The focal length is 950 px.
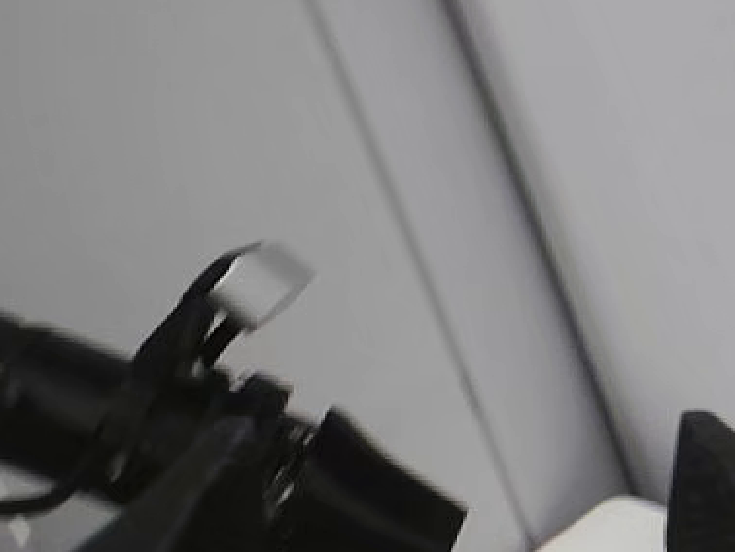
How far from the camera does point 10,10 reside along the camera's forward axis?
0.71m

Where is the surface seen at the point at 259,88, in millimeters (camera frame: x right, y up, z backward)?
(-88, 154, -801)

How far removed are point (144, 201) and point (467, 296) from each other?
31.8 centimetres

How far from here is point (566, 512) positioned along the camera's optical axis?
989 mm

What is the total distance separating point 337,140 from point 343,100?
0.04m

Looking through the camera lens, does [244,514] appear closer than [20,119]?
Yes

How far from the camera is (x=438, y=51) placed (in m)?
0.88

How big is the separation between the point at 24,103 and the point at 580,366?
0.58 m

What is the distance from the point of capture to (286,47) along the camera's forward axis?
0.81m

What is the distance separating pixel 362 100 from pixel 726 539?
0.77 m

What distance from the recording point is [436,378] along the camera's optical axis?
0.91m

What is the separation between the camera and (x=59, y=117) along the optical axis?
73.6 cm

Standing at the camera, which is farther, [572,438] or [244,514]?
[572,438]

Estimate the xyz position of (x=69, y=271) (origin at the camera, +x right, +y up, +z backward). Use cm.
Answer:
(-22.4, 0.4, -75.3)

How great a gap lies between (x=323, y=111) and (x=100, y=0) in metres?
0.19

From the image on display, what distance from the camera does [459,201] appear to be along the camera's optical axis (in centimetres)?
90.1

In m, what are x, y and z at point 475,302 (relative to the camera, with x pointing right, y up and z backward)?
(0.105, -0.026, -0.923)

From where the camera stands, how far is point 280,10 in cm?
80.3

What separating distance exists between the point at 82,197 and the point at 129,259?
0.192ft

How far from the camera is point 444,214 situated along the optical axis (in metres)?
0.90

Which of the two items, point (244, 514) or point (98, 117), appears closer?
point (244, 514)
